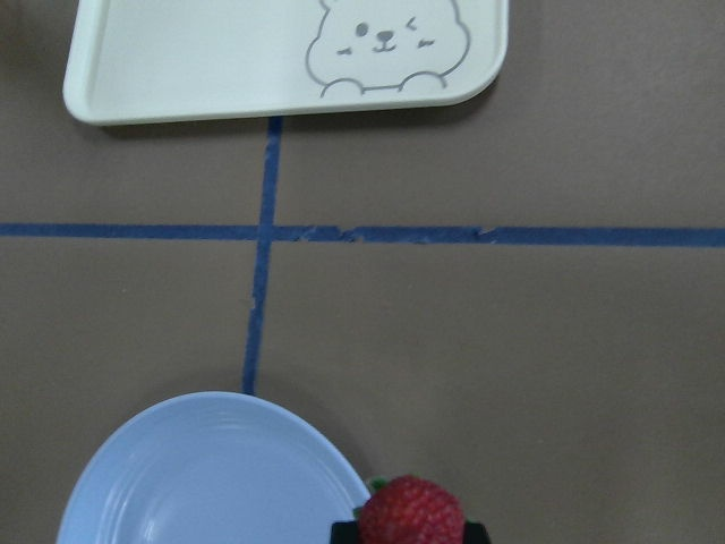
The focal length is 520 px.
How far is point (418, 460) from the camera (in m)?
0.278
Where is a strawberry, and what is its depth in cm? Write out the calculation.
Location: (411, 510)
Edges: (360, 509), (461, 509)
Size in pixels = 461 − 360 = 101 px
Real size ≈ 2.9 cm
Depth = focal length × real size / size in pixels = 520 × 2.9 / 101 = 14.9 cm
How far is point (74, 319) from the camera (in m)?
0.355
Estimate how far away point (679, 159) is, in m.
0.268
